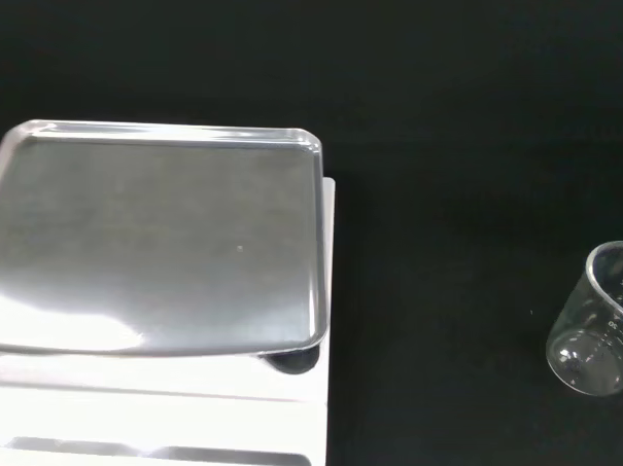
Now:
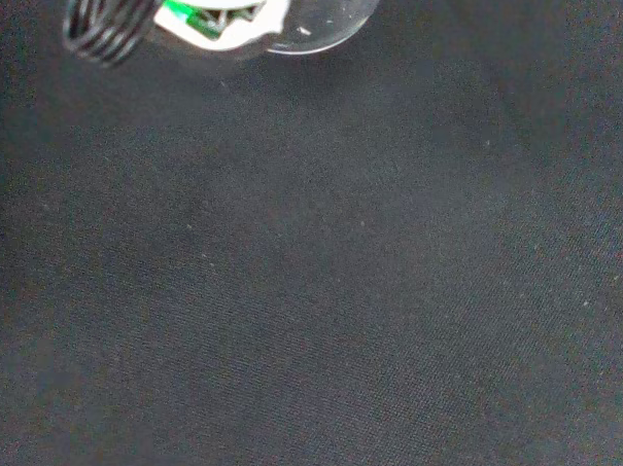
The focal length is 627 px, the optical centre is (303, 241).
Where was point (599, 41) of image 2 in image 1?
out of view
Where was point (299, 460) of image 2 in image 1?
out of view
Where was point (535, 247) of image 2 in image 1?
out of view
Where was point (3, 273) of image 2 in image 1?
[365, 434]
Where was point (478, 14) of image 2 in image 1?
out of view
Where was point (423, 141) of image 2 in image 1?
[612, 421]
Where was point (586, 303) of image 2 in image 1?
out of view
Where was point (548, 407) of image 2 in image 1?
out of view
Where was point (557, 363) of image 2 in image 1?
out of view
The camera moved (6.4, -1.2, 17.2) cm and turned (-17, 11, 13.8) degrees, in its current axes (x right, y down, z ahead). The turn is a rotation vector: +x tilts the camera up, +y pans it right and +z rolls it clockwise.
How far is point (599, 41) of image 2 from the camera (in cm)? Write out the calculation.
Match in image 1: out of view, so can't triangulate
Depth ≈ 23.3 cm
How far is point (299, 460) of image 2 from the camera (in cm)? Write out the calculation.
Match in image 1: out of view, so can't triangulate
Depth ≈ 16.7 cm
